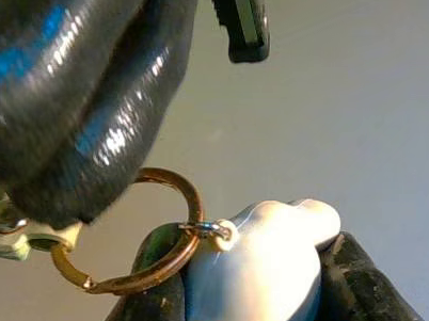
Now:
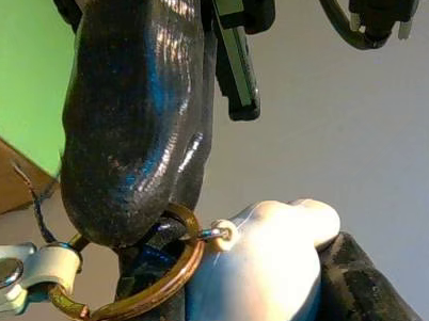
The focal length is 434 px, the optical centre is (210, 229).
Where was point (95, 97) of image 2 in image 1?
moved
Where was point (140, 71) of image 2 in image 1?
moved
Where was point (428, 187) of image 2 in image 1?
out of view
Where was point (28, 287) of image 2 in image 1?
moved
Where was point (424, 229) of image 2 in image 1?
out of view
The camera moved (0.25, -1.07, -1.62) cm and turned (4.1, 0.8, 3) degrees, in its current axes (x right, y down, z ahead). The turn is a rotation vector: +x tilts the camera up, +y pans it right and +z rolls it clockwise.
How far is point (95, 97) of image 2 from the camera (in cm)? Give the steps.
Match in image 1: it moved, so can't triangulate
Depth ≈ 8.2 cm
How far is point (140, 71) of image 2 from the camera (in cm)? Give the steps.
Match in image 1: it moved, so can't triangulate
Depth ≈ 8.2 cm
